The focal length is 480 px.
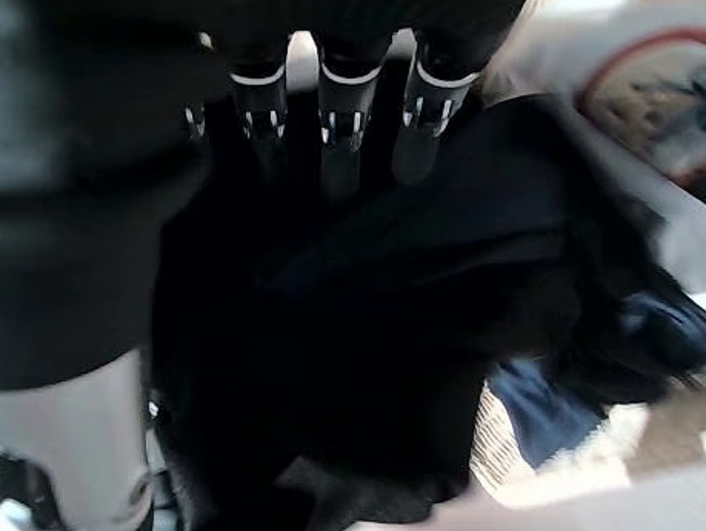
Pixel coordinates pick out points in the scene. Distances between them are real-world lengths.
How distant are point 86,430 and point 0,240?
0.040m

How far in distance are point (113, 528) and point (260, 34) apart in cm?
9.9

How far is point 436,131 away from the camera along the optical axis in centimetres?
17.3

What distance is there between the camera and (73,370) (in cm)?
7.1

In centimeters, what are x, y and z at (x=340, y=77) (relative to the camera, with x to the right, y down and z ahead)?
(-0.5, -5.9, 16.1)

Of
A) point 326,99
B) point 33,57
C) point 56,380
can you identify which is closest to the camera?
point 33,57

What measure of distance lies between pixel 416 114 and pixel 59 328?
130mm

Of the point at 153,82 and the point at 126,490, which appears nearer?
the point at 153,82

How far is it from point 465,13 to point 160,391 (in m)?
0.182

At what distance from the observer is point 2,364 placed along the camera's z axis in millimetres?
65

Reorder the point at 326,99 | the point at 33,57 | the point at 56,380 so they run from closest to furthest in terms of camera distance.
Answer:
the point at 33,57, the point at 56,380, the point at 326,99

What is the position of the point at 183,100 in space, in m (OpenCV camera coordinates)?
(-0.022, -0.021, 0.061)

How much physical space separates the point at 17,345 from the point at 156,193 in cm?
3.1

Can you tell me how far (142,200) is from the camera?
63 millimetres

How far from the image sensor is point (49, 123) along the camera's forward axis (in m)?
0.050

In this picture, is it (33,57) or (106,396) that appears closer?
(33,57)

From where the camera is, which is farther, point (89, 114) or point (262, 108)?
point (262, 108)

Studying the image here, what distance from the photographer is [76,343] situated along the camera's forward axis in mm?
69

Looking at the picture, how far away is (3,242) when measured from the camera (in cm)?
5.5

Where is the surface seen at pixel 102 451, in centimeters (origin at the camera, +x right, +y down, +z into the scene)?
(-4.7, 3.5, 8.3)

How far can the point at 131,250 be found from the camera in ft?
0.219

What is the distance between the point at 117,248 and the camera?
0.065 meters
